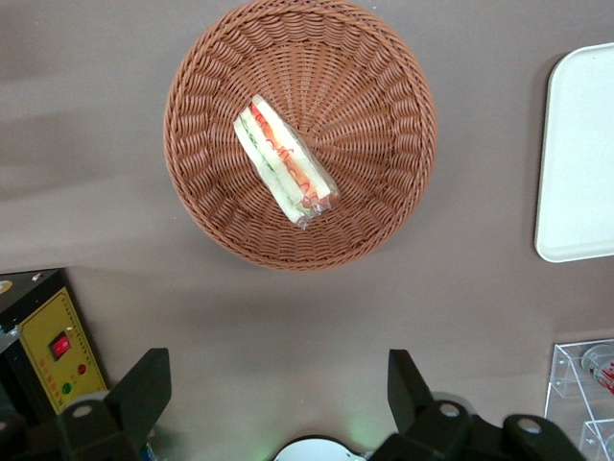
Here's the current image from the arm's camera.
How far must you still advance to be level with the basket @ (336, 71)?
28.2 cm
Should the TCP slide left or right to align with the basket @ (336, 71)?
right
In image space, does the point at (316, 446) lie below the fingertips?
yes
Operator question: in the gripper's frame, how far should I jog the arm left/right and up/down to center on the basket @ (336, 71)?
right 4.3 cm / up 19.0 cm
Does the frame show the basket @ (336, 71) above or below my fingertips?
above
